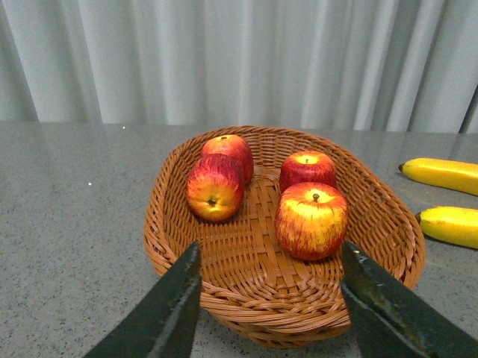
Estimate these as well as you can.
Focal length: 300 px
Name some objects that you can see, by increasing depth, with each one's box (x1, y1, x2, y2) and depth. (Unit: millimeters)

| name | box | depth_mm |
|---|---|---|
| brown wicker basket | [143, 125, 425, 348] | 246 |
| red apple | [274, 182, 348, 260] | 256 |
| red apple | [187, 154, 244, 222] | 310 |
| yellow banana | [416, 207, 478, 248] | 322 |
| red apple | [279, 151, 336, 192] | 332 |
| red apple | [202, 134, 254, 184] | 375 |
| yellow banana | [399, 157, 478, 195] | 425 |
| white curtain | [0, 0, 478, 133] | 604 |

